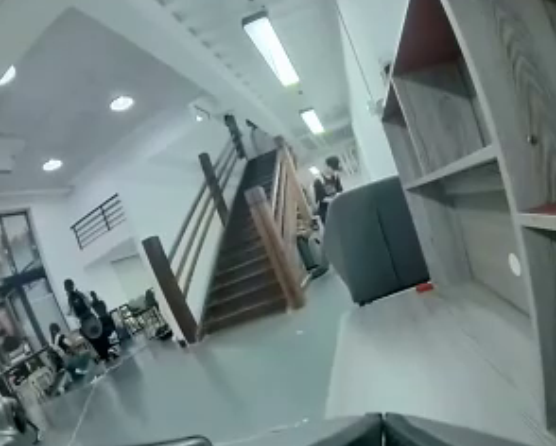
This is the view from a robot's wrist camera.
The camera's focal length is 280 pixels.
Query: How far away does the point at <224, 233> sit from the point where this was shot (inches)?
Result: ~166 in.
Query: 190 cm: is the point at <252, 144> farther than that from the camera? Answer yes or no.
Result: Yes.
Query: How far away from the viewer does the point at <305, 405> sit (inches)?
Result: ~48 in.
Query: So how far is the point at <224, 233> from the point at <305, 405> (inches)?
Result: ~125 in.
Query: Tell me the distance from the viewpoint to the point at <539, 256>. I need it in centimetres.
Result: ~18 cm.
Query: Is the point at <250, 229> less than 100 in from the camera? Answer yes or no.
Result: No.
